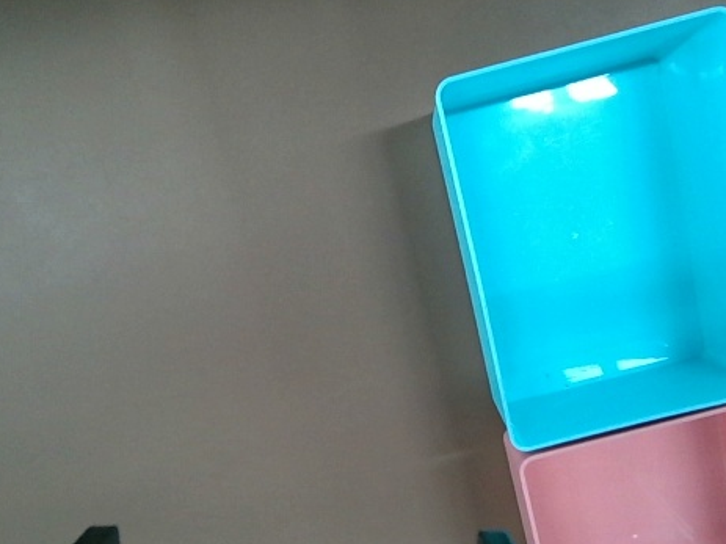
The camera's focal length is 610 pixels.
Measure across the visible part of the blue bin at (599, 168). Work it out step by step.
Real span: about 32.3 cm
Edges: (578, 45), (662, 418)
Span in pixels = sqrt((662 - 578)^2 + (418 - 45)^2) = 382 px
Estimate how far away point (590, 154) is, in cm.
58.1
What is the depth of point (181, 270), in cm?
60.2
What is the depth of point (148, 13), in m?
0.56
